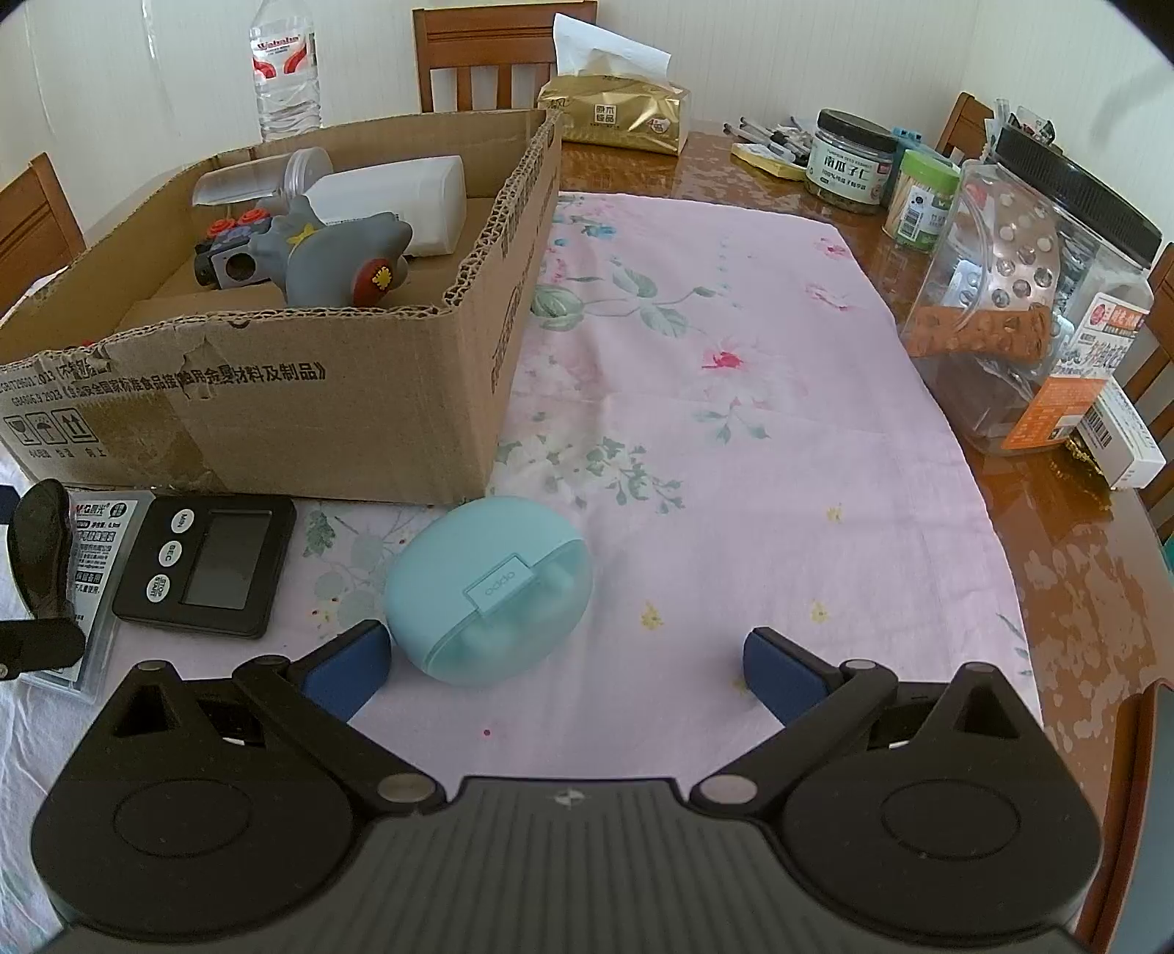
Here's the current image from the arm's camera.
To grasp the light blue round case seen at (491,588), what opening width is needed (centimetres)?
5.3 cm
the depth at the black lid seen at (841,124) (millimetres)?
317 mm
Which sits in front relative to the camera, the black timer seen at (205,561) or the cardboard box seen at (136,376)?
The cardboard box
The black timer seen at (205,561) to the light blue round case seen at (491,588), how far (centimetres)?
10.6 cm
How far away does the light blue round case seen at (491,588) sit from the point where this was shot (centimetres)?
13.2 cm
